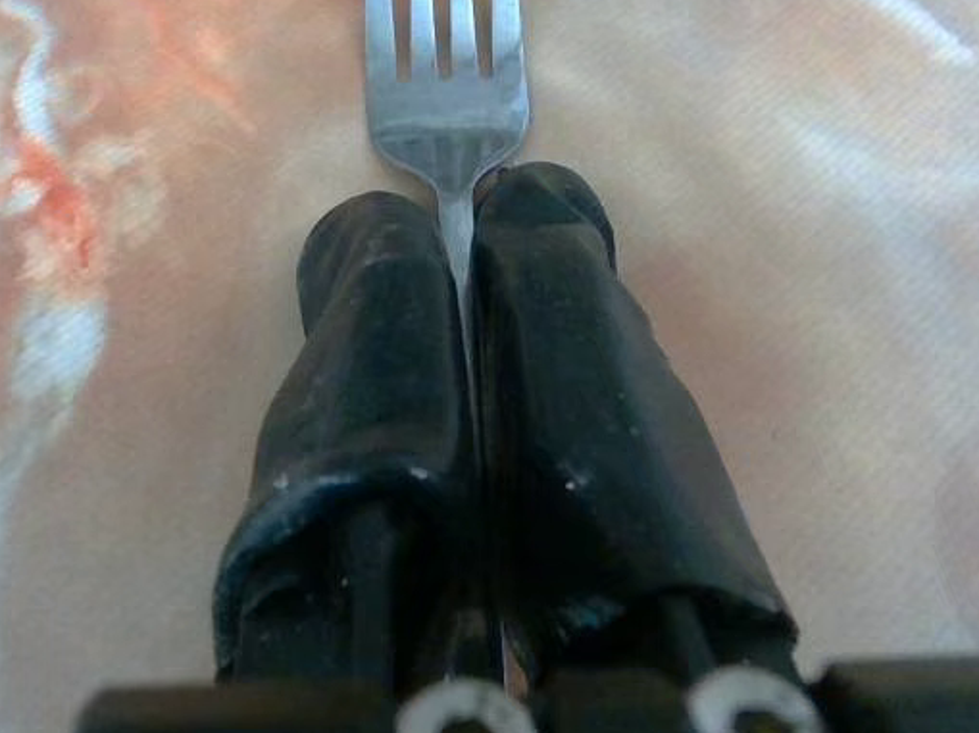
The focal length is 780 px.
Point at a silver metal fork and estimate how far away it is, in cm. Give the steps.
Location: (445, 127)
Edges: (368, 122), (527, 122)
Apparent span = 527 − 368 = 159 px
Real span ≈ 2.4 cm
Depth = focal length × real span ÷ apparent span = 780 × 2.4 ÷ 159 = 11.8 cm
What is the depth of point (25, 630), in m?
0.084
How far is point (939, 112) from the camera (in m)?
0.110
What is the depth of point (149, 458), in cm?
9.5
